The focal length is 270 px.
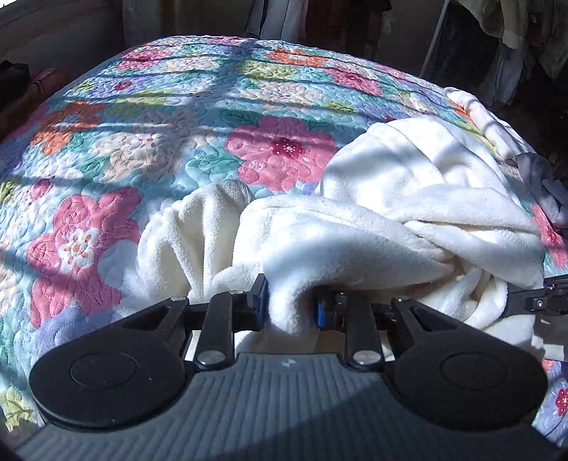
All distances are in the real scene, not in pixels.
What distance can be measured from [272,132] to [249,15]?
3.638ft

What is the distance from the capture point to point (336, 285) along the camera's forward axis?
11.7cm

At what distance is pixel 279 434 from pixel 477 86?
1.512 m

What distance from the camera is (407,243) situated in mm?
134

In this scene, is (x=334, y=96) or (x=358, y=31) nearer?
(x=334, y=96)

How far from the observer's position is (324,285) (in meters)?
0.116

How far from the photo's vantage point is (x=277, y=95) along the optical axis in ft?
1.511

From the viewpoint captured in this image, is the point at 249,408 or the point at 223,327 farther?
the point at 223,327

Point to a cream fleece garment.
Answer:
(390, 212)

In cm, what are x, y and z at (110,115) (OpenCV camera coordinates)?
(-30.8, -18.0, 36.0)

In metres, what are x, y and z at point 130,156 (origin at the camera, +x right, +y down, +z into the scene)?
(-0.208, -0.082, 0.300)

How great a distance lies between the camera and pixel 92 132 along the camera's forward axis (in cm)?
32.7

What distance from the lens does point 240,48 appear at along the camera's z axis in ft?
2.022

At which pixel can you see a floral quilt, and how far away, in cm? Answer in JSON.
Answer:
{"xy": [177, 134], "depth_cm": 33.9}

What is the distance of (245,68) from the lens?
0.534 metres

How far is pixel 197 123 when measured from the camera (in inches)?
14.28

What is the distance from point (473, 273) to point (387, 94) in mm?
558

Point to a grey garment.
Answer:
[547,184]

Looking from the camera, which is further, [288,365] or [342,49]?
[342,49]

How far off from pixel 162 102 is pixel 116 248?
0.971ft
